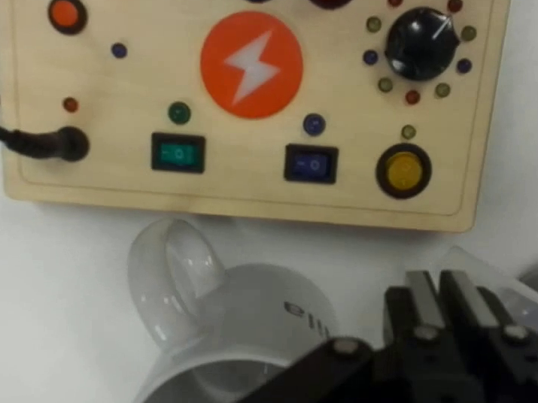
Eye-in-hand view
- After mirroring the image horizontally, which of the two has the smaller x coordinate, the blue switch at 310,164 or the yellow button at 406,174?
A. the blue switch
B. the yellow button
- B. the yellow button
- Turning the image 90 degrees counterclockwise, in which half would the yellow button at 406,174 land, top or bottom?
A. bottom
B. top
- B. top
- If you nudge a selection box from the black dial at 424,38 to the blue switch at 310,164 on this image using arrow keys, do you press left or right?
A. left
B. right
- A. left
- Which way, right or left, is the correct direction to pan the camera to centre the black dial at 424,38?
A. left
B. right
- B. right
